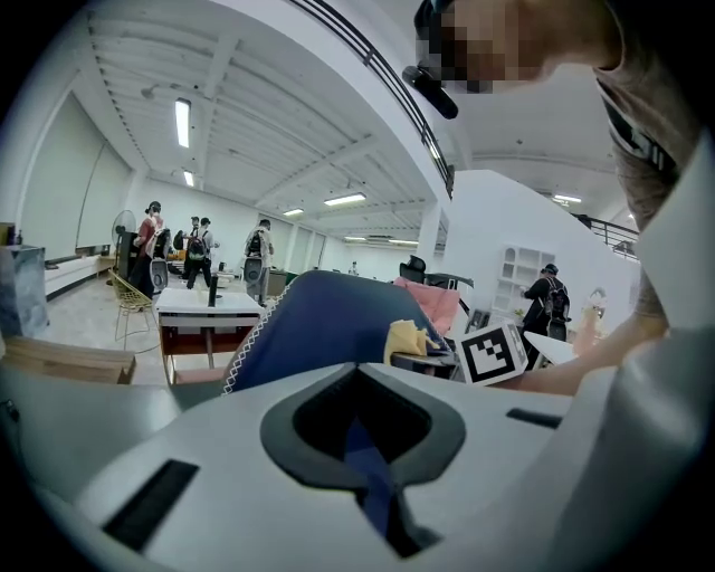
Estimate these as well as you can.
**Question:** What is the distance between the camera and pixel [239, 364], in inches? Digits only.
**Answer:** 7.0

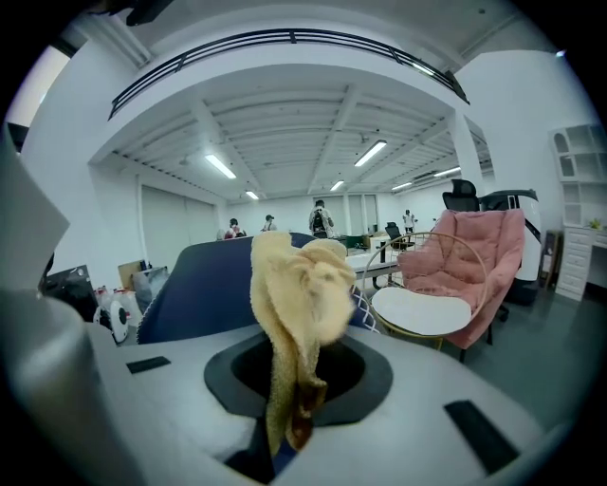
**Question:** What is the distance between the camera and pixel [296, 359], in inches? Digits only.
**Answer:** 2.6

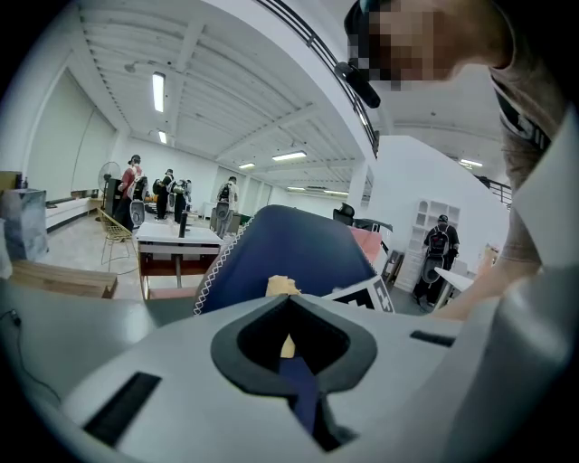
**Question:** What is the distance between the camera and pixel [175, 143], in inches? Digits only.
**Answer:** 145.7

